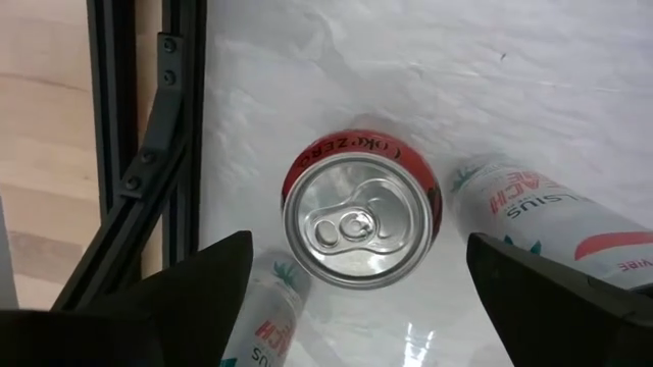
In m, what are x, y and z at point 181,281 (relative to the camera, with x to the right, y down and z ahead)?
(-0.031, 0.020, 0.069)

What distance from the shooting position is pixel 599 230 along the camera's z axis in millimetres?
113

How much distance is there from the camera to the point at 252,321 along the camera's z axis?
19.4cm

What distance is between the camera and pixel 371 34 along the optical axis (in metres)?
0.215

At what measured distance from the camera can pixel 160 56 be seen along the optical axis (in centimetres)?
19.4

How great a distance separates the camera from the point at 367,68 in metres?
0.222

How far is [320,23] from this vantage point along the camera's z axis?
0.721ft

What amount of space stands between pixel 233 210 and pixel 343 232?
17.5 centimetres

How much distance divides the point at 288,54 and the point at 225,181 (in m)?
0.110

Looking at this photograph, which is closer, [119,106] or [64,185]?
[119,106]

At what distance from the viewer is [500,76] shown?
208 millimetres

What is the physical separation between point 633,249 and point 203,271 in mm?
125

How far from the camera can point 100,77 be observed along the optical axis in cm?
20.9

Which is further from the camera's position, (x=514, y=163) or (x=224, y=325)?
(x=514, y=163)

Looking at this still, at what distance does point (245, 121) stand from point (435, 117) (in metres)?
0.137

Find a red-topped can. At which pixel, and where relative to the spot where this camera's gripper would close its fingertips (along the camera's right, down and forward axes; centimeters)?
[361,207], offset (0.1, -1.2, 0.5)

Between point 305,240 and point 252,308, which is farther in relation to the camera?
point 252,308

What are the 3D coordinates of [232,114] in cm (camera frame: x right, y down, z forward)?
(-7.3, -5.4, 24.9)
